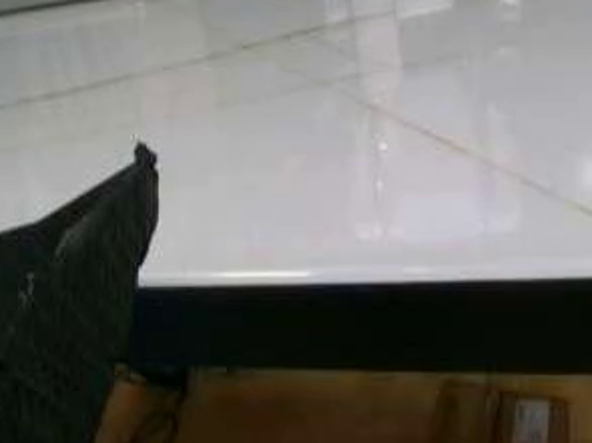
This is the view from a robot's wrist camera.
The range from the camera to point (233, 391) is 60 inches.
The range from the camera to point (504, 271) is 9 inches.
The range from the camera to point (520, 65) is 15 inches.
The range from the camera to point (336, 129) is 15 inches.
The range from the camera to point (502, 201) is 11 inches.
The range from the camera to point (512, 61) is 15 inches.
